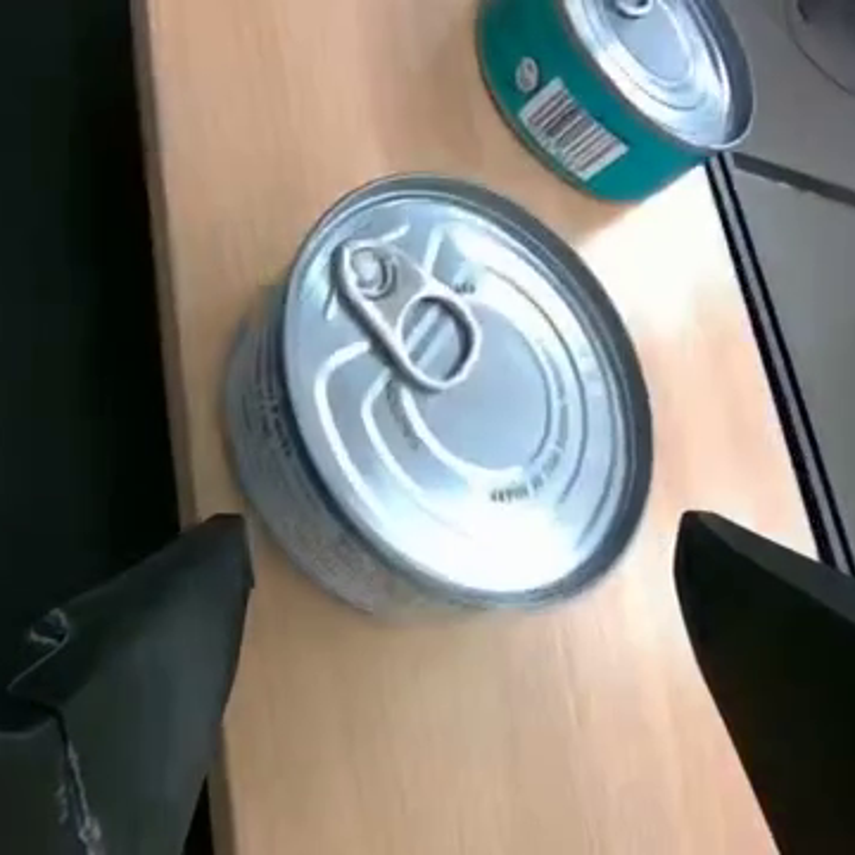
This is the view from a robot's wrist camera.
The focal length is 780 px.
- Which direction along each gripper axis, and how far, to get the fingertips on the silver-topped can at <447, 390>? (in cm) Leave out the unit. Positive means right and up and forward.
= -0.3, +1.2, +3.6
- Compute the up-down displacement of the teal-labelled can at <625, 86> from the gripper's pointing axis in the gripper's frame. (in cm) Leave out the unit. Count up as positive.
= +6.6
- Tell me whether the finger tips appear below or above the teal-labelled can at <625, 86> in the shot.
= below
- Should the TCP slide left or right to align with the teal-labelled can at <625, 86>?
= right
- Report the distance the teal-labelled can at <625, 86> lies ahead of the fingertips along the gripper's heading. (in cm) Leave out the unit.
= 12.2
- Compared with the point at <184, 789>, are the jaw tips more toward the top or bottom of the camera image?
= top
